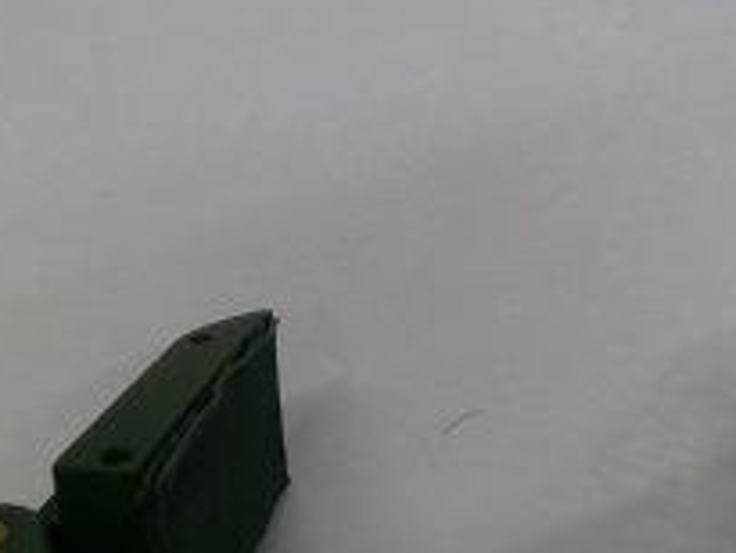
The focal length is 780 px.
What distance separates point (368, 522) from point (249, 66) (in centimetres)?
8.6

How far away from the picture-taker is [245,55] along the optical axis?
0.489ft

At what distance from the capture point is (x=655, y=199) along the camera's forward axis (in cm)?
12.2

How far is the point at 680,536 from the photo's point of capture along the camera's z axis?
9.5 cm

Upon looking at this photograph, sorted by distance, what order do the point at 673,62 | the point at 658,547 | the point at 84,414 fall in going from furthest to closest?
1. the point at 673,62
2. the point at 84,414
3. the point at 658,547

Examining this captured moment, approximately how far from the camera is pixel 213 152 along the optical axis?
138mm

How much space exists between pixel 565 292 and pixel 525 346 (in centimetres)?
1.1

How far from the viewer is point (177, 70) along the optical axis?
149 mm

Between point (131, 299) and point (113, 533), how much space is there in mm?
64

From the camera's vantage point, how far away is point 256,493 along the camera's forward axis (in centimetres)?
8.5

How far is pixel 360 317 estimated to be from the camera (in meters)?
0.118

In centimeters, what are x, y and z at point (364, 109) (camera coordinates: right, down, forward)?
(0.0, -2.9, 13.9)

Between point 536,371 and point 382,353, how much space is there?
0.074ft

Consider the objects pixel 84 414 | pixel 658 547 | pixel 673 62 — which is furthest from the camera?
pixel 673 62

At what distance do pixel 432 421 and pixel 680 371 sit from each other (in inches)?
1.43

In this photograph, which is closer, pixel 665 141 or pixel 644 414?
pixel 644 414

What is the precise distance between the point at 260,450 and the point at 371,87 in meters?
0.077

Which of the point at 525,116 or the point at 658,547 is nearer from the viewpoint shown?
the point at 658,547

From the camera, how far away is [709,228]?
118mm

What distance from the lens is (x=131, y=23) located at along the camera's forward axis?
0.515 feet

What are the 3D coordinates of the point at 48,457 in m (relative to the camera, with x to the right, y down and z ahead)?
(-0.043, 0.025, 0.113)

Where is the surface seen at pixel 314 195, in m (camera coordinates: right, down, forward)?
(-0.008, -0.013, 0.130)

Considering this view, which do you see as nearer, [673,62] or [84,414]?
[84,414]
